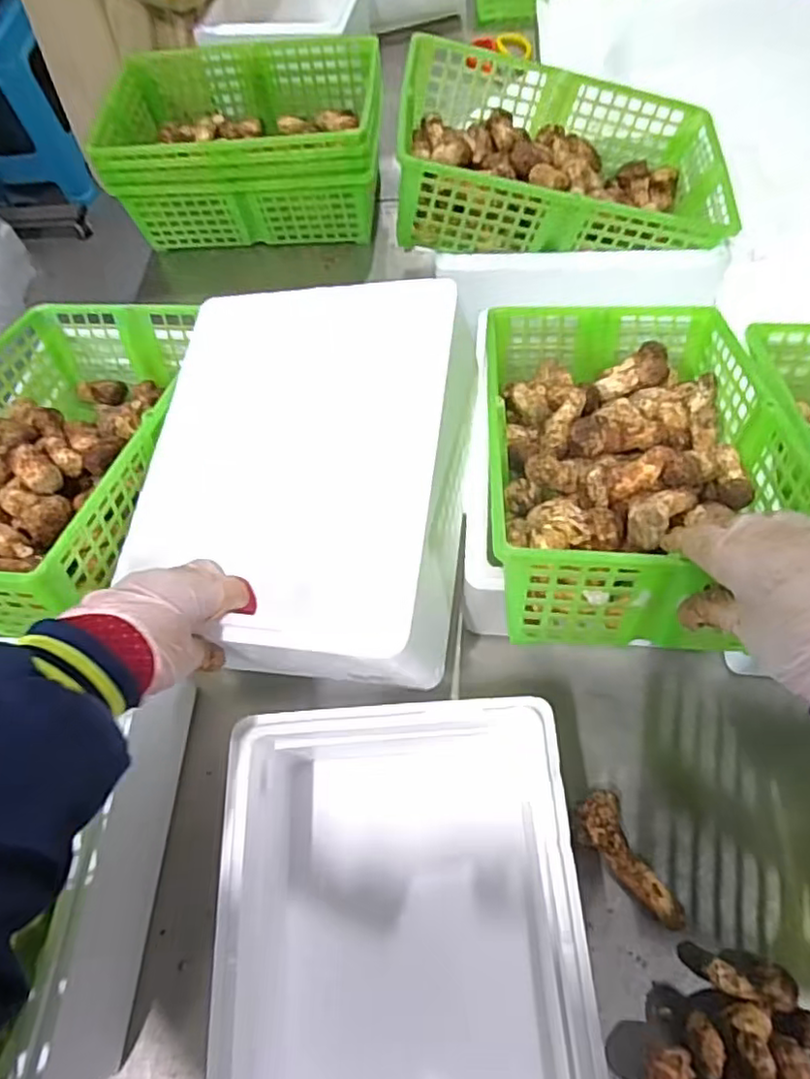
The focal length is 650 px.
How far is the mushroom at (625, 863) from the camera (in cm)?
49.7
